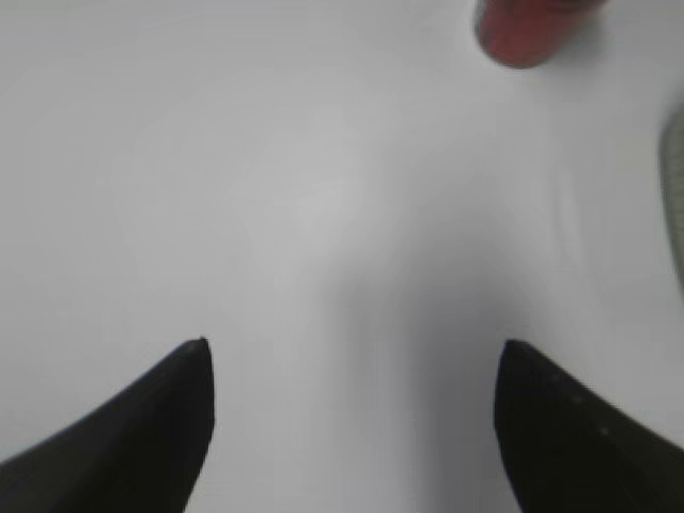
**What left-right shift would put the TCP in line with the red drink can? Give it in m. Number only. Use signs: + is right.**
+0.085

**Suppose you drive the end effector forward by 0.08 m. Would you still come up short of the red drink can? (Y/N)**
Y

